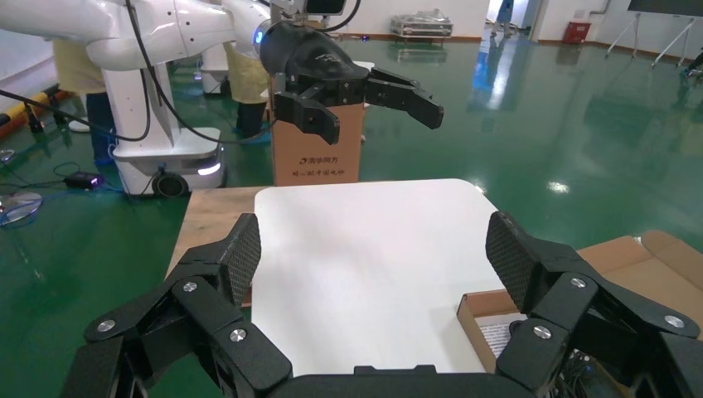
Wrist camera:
[request] How far does the surface at (x=0, y=250) sit from the surface at (x=313, y=225)? Reply in plain English.
[reply] Estimated: 192.1 centimetres.
[request] Give me the depth of the surface at (x=316, y=347). Reply in plain English.
[reply] The surface at (x=316, y=347) sits about 56.0 centimetres away.
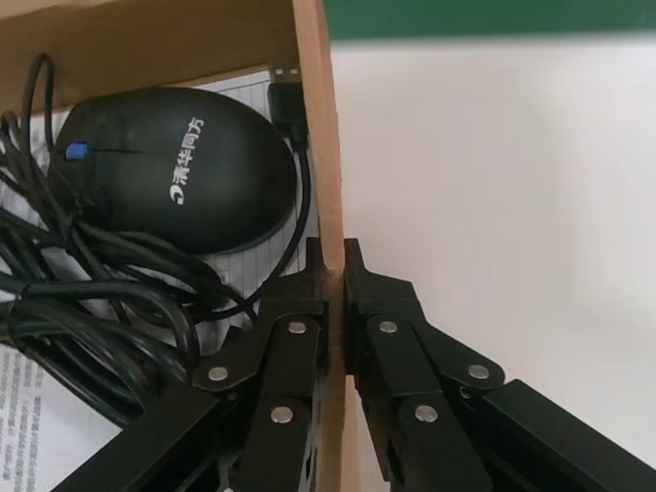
[request] How far does the surface at (x=650, y=221) sit from the surface at (x=293, y=345)? Reply in plain English.
[reply] Estimated: 19.9 centimetres.
[request] Give me the depth of the surface at (x=650, y=221). Reply in plain English.
[reply] The surface at (x=650, y=221) sits about 24.0 centimetres away.
